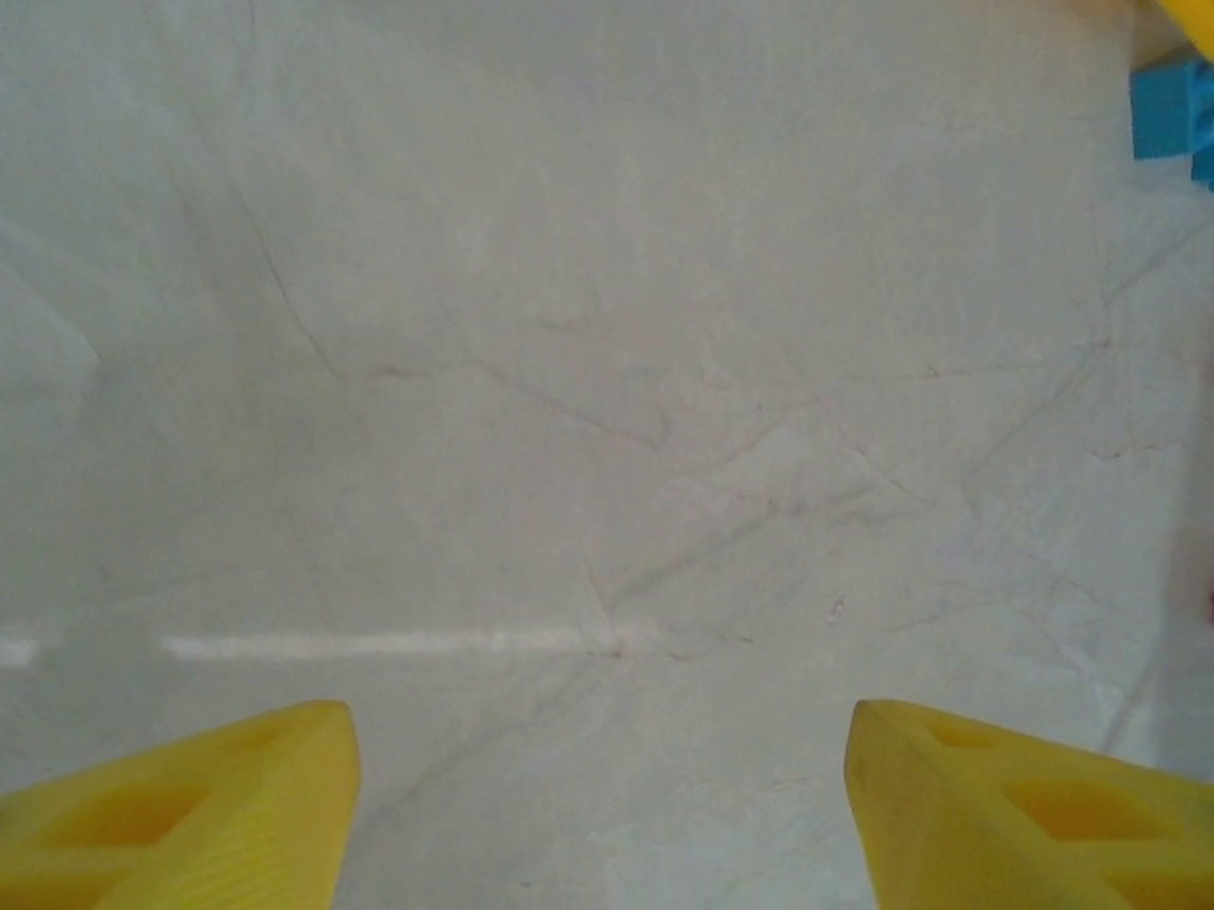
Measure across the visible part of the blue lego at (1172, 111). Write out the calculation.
True size: about 3.3 cm
Edges: (1172, 55), (1172, 156)
Size in the image = 156 - 55 = 101 px
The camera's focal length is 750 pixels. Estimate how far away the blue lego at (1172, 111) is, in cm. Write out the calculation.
Depth = focal length * true size / size in the image = 750 * 3.3 / 101 = 24.5 cm
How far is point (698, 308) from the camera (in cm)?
21.5
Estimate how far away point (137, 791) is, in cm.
7.0
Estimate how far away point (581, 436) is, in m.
0.209
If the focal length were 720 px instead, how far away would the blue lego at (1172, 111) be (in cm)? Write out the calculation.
Depth = focal length * true size / size in the image = 720 * 3.3 / 101 = 23.5 cm
